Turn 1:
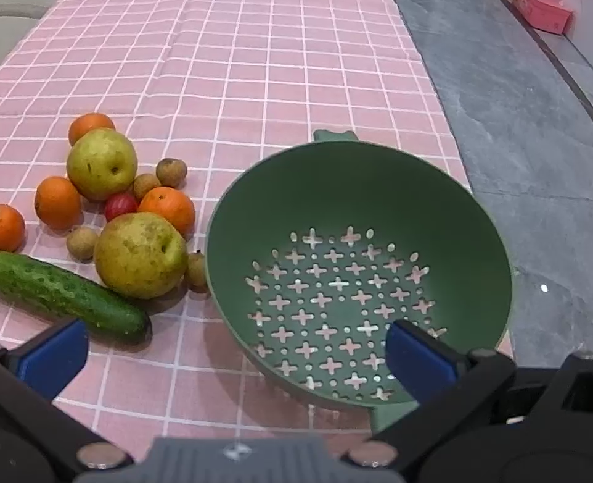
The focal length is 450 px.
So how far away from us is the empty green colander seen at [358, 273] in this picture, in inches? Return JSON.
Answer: {"result_in": 14.3}
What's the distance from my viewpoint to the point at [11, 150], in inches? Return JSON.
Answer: {"result_in": 16.4}
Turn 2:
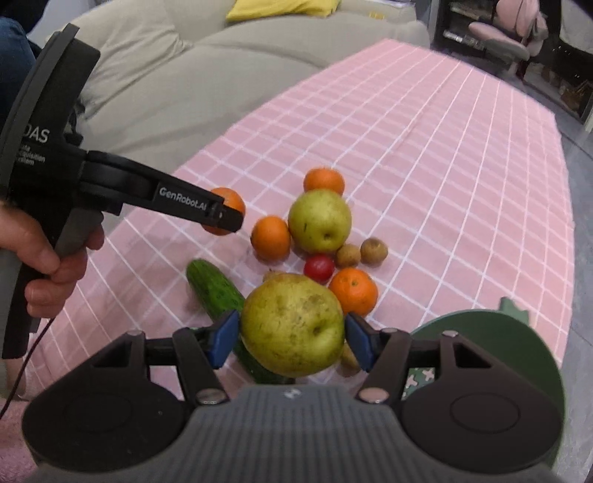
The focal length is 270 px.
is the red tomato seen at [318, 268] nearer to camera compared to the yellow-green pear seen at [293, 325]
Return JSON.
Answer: {"result": false}
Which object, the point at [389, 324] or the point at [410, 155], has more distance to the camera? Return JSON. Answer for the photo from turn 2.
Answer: {"result": "point at [410, 155]"}
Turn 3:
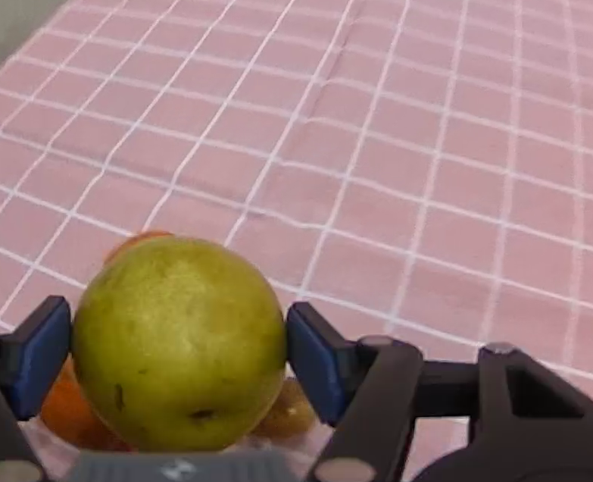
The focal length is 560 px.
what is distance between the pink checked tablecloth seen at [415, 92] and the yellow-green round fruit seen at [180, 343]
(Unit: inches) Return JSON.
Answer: {"result_in": 11.5}
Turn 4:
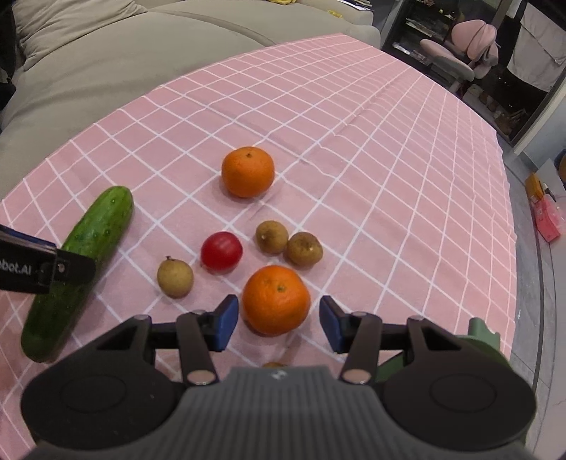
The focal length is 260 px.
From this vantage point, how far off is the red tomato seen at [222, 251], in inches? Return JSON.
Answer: {"result_in": 7.2}
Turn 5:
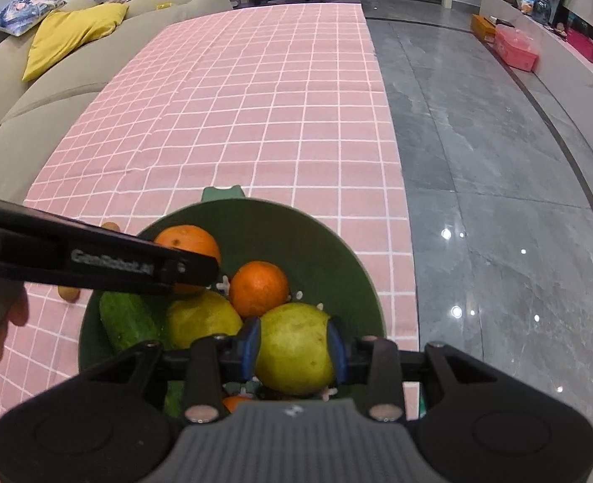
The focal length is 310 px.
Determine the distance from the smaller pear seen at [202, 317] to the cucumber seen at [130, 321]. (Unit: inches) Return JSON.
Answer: {"result_in": 1.9}
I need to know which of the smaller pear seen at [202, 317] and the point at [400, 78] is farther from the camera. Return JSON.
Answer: {"result": "point at [400, 78]"}
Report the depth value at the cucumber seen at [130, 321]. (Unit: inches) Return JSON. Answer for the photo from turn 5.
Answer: {"result_in": 6.6}
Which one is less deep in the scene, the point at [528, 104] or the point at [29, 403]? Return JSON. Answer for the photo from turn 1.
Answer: {"result": "point at [29, 403]"}
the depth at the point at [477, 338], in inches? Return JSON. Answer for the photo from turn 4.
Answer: {"result_in": 4.6}
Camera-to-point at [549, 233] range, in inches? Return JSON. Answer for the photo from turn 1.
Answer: {"result_in": 38.2}
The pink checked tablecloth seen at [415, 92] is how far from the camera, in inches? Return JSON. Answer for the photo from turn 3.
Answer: {"result_in": 14.3}
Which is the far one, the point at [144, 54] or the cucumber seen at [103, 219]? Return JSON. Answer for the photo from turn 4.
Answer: {"result": "point at [144, 54]"}
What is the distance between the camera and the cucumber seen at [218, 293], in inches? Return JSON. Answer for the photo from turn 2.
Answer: {"result_in": 9.3}
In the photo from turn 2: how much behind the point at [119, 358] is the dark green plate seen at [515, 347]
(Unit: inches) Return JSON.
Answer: {"result_in": 3.5}
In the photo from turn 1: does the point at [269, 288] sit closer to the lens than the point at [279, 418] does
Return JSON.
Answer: {"result": false}
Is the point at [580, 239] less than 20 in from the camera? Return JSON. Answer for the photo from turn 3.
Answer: {"result": true}
